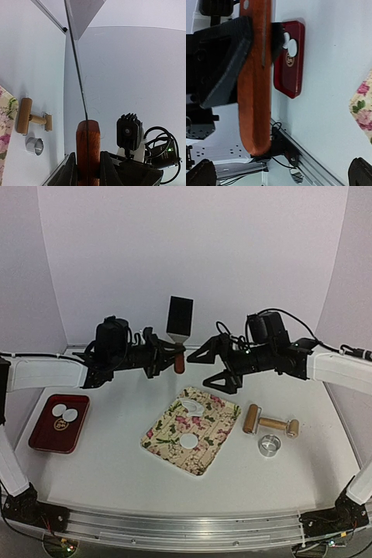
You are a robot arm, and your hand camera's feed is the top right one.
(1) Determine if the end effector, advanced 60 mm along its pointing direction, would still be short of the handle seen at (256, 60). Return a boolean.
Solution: false
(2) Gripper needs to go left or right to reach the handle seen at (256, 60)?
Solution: From what I can see, left.
